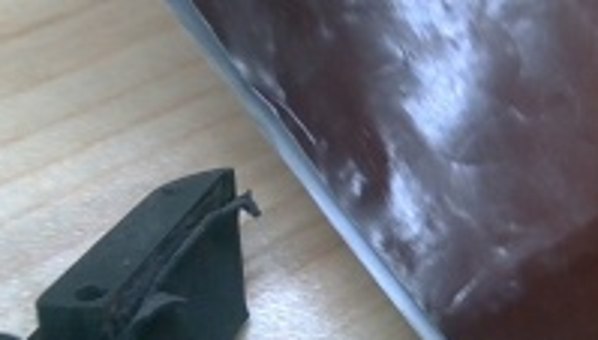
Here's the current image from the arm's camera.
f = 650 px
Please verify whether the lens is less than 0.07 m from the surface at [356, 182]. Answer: No.
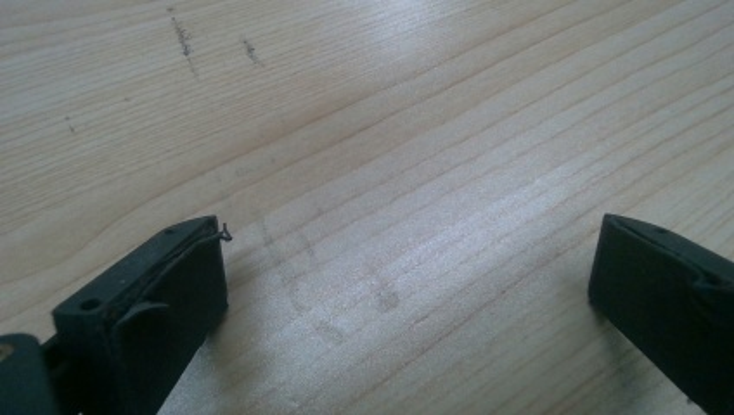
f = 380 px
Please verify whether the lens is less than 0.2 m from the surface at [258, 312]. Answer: Yes.
